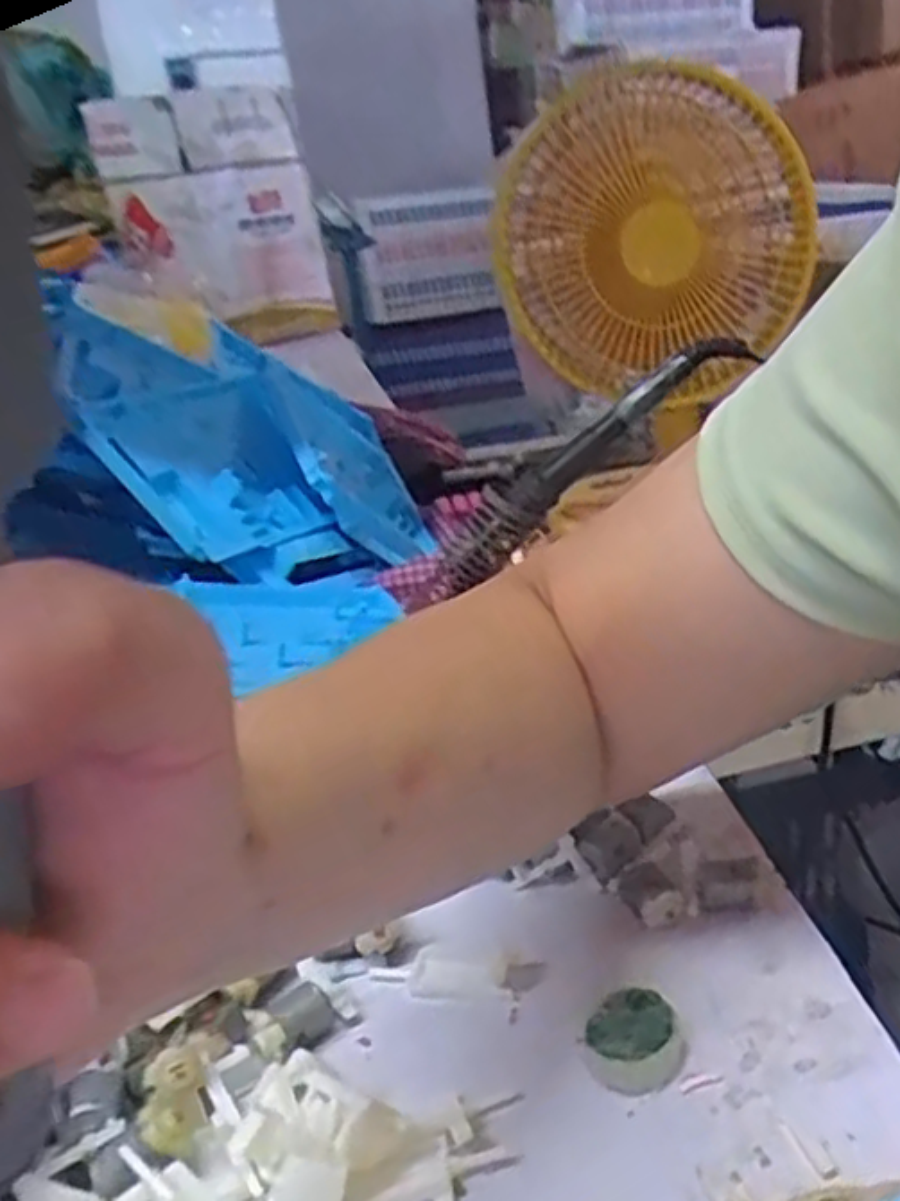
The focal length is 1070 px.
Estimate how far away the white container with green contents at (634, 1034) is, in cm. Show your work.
Edges: (634, 986), (634, 1096)
Actual span ≈ 3.8 cm
Span in pixels = 1096 - 986 = 110 px
Distance from the camera = focal length × actual span / span in pixels = 1070 × 3.8 / 110 = 37.0 cm
